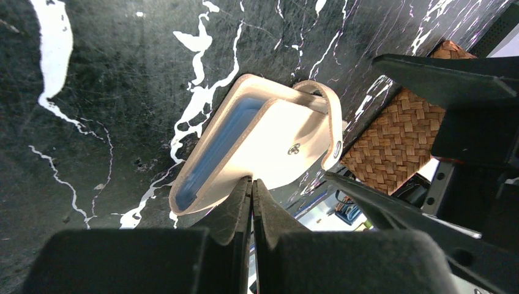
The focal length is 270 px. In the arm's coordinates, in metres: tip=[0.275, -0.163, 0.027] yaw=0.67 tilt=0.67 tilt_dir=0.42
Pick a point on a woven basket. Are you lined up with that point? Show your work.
Woven basket: at (388, 154)
Going straight down, the gripper lands at: (233, 160)
Error right in the image ~ 0.195 m
Error up in the image ~ -0.145 m (measured in the arm's xy plane; from this camera angle, the point appears above the landing spot)
Image right, in the arm's axes = (cos(yaw), sin(yaw)) = (cos(0.67), sin(0.67)) = (0.784, 0.621)
Image up, in the arm's axes = (-sin(yaw), cos(yaw)) = (-0.621, 0.784)
Move = error right * image right + error up * image up = 0.195 * (0.784, 0.621) + (-0.145) * (-0.621, 0.784) = (0.243, 0.007) m
New position = tip + move = (0.275, -0.163) + (0.243, 0.007) = (0.518, -0.156) m
Distance to move = sqrt(0.243**2 + 0.007**2) = 0.243 m
Lined up (within 0.02 m)? 0.243 >= 0.02, so no
